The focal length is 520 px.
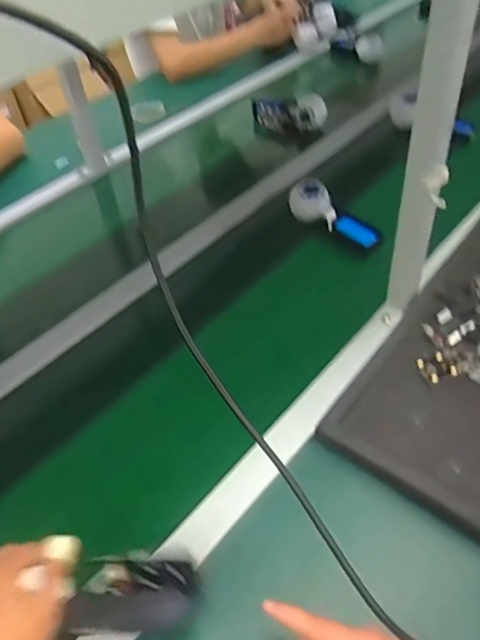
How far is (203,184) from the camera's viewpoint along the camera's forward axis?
1.64 m

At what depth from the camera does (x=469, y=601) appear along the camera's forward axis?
0.49 metres

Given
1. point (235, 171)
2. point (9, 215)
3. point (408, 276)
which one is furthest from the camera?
point (235, 171)

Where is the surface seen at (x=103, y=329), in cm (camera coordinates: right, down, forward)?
(-21.3, 1.4, 80.4)

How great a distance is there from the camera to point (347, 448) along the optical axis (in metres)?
0.55

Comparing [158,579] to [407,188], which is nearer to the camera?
[158,579]

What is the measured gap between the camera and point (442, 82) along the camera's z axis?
1.587 ft

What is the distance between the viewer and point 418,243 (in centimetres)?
61.3

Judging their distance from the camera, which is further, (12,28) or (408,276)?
(408,276)

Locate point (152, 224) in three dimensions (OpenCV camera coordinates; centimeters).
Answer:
(-28.1, -30.7, 165.6)

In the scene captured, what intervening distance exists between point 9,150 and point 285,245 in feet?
2.12

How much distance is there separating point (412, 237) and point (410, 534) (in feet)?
1.05

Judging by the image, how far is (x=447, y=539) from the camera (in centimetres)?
50.6

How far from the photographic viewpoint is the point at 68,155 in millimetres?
1060

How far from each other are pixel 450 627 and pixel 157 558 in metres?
0.28

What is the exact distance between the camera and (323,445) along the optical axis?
0.56m

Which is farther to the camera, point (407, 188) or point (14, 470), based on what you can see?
point (14, 470)

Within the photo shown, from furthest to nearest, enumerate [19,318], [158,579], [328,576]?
[19,318]
[328,576]
[158,579]

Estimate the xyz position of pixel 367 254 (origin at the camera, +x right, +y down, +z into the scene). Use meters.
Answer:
(0.186, -0.097, 0.763)

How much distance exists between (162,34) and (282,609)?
1.23 m

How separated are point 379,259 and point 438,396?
23.7cm

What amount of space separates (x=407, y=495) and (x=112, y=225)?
0.84 m

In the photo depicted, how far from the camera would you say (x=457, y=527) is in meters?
0.50
